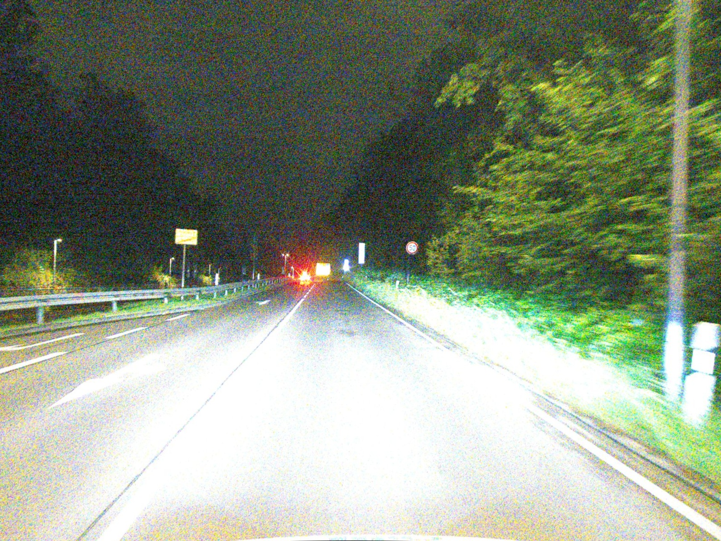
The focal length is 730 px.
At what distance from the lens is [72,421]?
24.0 feet

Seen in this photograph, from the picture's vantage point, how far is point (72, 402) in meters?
8.29

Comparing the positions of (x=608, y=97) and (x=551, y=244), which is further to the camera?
(x=608, y=97)

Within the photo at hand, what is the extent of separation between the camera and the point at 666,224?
9.96 m

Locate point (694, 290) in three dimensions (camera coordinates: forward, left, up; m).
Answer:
(9.02, -4.10, -0.24)

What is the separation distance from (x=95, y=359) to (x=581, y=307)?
859 cm

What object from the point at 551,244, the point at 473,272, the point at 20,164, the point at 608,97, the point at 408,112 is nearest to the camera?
the point at 551,244

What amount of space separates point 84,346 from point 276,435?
9534 millimetres

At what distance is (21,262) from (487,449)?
155ft

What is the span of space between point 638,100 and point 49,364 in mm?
10670

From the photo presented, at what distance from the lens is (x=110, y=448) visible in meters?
6.25

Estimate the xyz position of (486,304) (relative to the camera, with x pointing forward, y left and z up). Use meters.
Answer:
(17.59, -3.03, -0.78)

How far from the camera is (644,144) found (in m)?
11.6

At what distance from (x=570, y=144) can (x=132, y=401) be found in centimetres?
1011

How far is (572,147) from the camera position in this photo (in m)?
13.1

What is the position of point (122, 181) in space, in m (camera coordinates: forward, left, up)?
(65.21, 21.48, 7.66)

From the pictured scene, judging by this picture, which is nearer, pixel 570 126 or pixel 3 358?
pixel 3 358

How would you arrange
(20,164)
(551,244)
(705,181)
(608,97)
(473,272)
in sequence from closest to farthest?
(705,181), (551,244), (608,97), (473,272), (20,164)

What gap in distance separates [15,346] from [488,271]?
35.9 feet

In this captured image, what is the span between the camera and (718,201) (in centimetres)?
961

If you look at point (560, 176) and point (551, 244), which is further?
point (560, 176)

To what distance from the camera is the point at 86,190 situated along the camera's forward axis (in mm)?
65285

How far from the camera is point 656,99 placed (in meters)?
12.3
